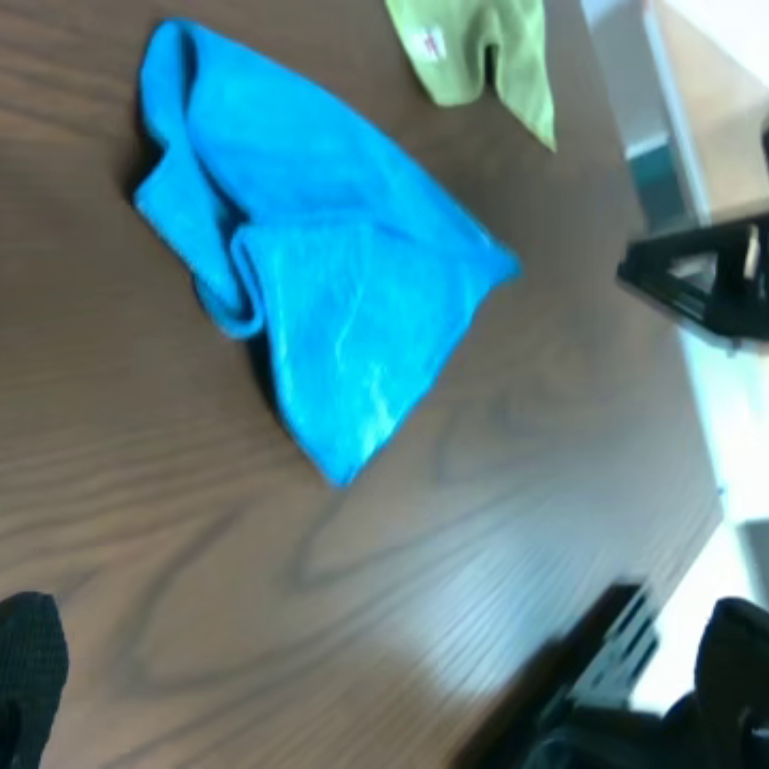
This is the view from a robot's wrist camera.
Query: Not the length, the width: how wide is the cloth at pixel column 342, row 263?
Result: 238 mm.
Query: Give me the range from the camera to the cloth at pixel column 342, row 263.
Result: 383 mm.
